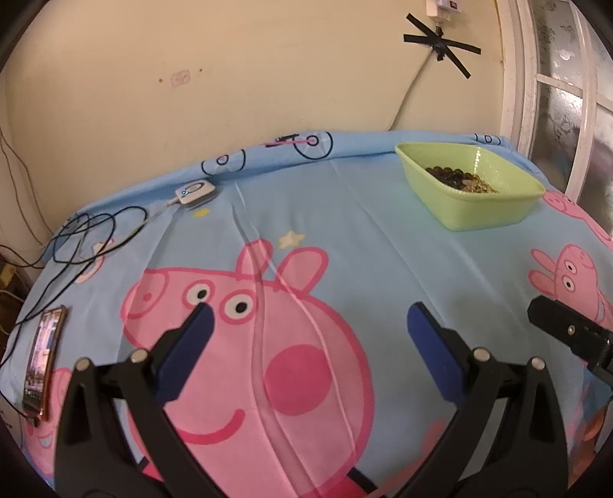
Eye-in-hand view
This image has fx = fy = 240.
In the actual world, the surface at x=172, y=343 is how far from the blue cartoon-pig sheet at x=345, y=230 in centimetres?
19.3
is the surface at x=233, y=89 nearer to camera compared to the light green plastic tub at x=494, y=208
no
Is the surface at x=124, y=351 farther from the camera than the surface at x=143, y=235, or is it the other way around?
surface at x=143, y=235
